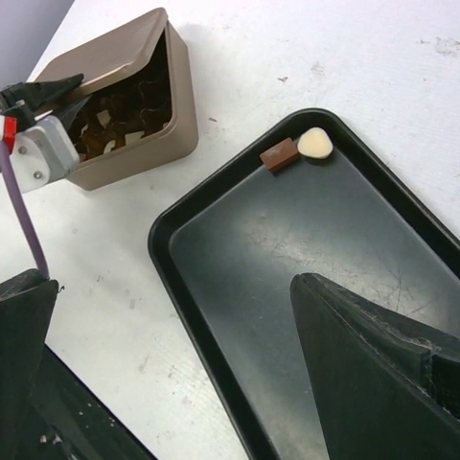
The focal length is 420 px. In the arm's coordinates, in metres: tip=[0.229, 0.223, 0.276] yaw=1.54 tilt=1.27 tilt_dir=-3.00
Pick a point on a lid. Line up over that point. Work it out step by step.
Lid: pixel (109, 57)
Going straight down, the gripper lands at: (320, 341)
Gap right in the picture: about -0.161 m
Gap up in the picture: about 0.292 m
Picture right, in the arm's axes = (cos(yaw), sin(yaw)) = (cos(1.54), sin(1.54)) = (0.031, 1.000)
Picture up, in the arm's axes = (-sin(yaw), cos(yaw)) = (-1.000, 0.031)
Move = gap right * picture right + gap up * picture up = -0.161 * (0.031, 1.000) + 0.292 * (-1.000, 0.031) = (-0.297, -0.152) m
New position = tip + move = (0.229, 0.223) + (-0.297, -0.152) = (-0.068, 0.071) m
Length of the move = sqrt((-0.297)^2 + (-0.152)^2) = 0.334 m
Lined up before moving (within 0.02 m)? 0.334 >= 0.02, so no
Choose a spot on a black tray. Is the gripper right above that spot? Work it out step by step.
Black tray: pixel (330, 219)
Going straight down, the gripper lands at: (320, 341)
Gap right in the picture: about 0.023 m
Gap up in the picture: about 0.114 m
Picture right, in the arm's axes = (cos(yaw), sin(yaw)) = (cos(1.54), sin(1.54)) = (0.031, 1.000)
Picture up, in the arm's axes = (-sin(yaw), cos(yaw)) = (-1.000, 0.031)
Move = gap right * picture right + gap up * picture up = 0.023 * (0.031, 1.000) + 0.114 * (-1.000, 0.031) = (-0.113, 0.027) m
New position = tip + move = (0.229, 0.223) + (-0.113, 0.027) = (0.116, 0.250) m
Length of the move = sqrt((-0.113)^2 + 0.027^2) = 0.116 m
Lined up (within 0.02 m)? 0.116 >= 0.02, so no
